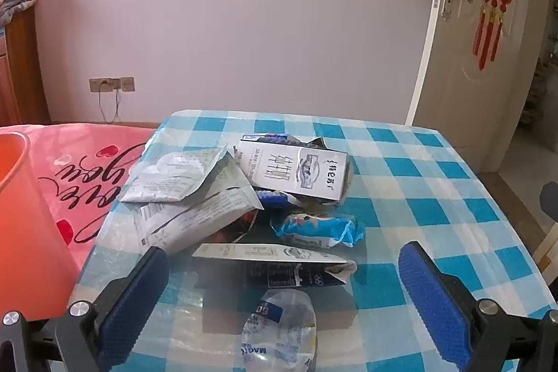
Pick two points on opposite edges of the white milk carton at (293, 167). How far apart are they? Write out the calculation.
True size: about 13.1 cm
Edge pixels: (235, 156), (346, 178)
Size in pixels = sqrt((346 - 235)^2 + (178 - 156)^2) = 113 px
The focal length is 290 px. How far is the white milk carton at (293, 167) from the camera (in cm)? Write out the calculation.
Depth = focal length * true size / size in pixels = 290 * 13.1 / 113 = 33.6 cm
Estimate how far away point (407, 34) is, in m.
1.32
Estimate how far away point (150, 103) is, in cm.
155.5
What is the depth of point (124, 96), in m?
1.52
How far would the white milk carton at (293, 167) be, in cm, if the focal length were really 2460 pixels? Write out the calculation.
Depth = focal length * true size / size in pixels = 2460 * 13.1 / 113 = 285.2 cm
